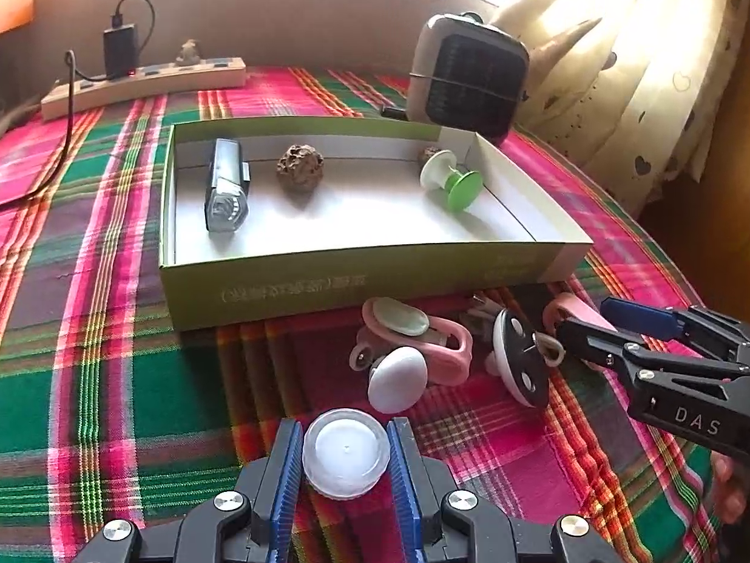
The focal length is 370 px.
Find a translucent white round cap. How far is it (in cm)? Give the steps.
Location: (346, 453)
Opposite edges: (346, 408), (346, 500)
Span in pixels = 500 - 408 = 92 px
Actual span: about 3.0 cm
Distance = focal length * actual span / span in pixels = 370 * 3.0 / 92 = 12.1 cm
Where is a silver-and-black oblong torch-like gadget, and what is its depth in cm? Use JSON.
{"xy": [224, 188], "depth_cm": 16.7}
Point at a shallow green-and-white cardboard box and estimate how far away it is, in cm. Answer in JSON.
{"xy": [343, 280], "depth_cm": 15.0}
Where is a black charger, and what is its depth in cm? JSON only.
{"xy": [121, 50], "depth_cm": 27.6}
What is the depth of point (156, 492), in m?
0.107
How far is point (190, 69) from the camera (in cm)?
32.5
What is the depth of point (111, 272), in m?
0.158
